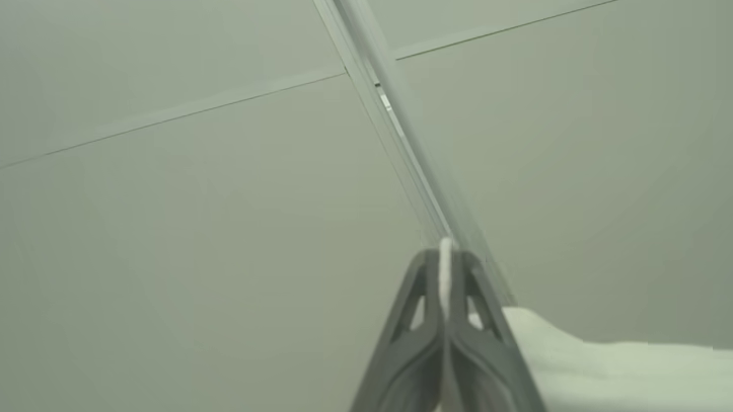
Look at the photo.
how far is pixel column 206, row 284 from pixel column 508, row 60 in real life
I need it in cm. 54.0 centimetres
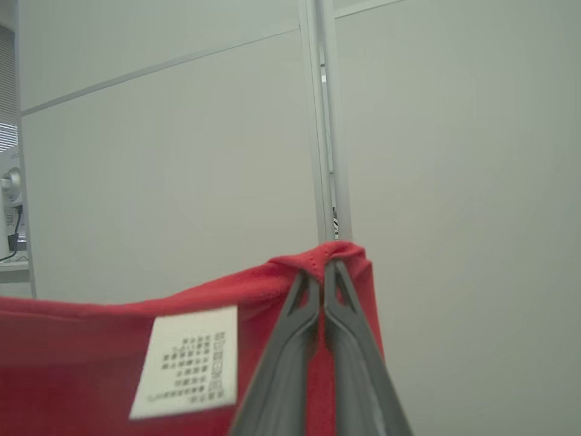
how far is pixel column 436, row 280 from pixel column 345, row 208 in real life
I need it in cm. 23.9 centimetres
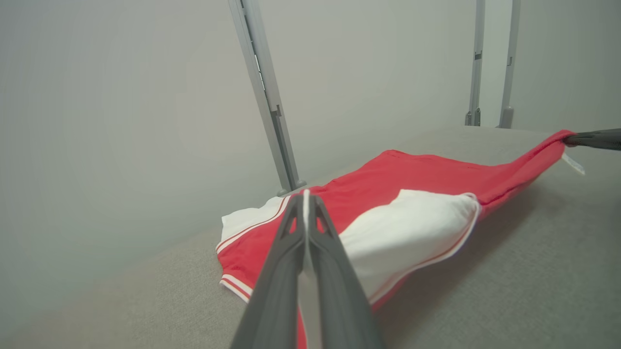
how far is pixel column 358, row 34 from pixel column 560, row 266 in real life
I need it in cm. 76.8 centimetres
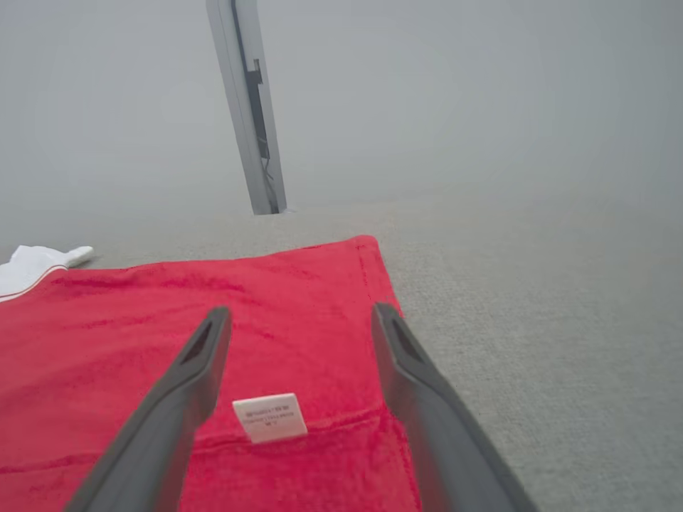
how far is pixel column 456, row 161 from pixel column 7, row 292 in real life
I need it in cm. 63.5 centimetres
